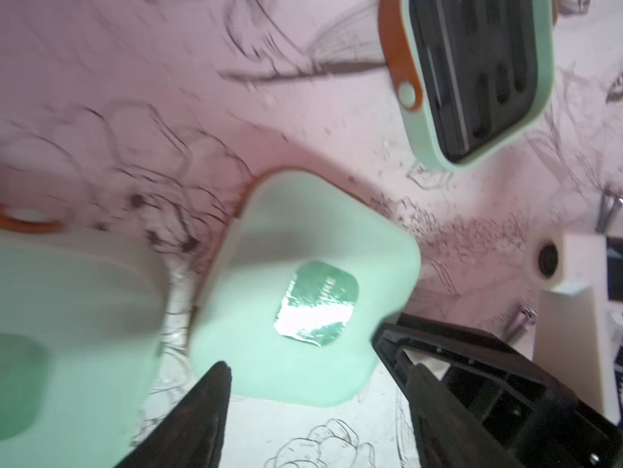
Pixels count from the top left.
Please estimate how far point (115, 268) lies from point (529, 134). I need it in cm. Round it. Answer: 27 cm
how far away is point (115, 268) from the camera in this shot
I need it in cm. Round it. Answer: 10 cm.
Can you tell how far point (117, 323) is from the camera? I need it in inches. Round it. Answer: About 4 in from the camera.
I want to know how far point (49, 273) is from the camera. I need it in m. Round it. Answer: Around 0.09 m.
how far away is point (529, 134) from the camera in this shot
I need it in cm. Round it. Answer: About 19 cm.
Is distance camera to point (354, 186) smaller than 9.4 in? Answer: yep
